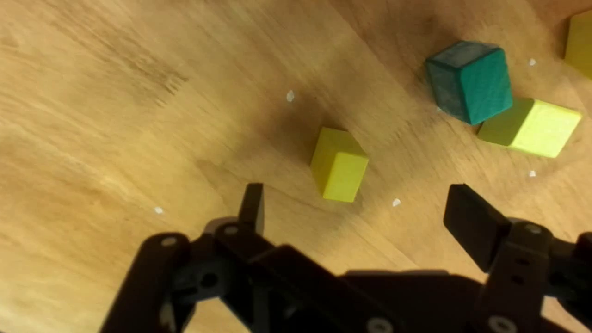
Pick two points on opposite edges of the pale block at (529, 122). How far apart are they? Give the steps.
Actual size ≈ 2.9 cm
Opposite edges: (521, 151), (536, 99)
Size in the image = √((536 - 521)² + (151 - 99)²) = 54 px
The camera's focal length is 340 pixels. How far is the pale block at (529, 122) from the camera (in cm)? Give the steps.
Depth = focal length × actual size / size in the image = 340 × 2.9 / 54 = 18.3 cm
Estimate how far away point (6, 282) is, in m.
0.218
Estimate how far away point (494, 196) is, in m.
0.245
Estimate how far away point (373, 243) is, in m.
0.249
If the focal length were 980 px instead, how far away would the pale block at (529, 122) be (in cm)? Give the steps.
Depth = focal length × actual size / size in the image = 980 × 2.9 / 54 = 52.6 cm
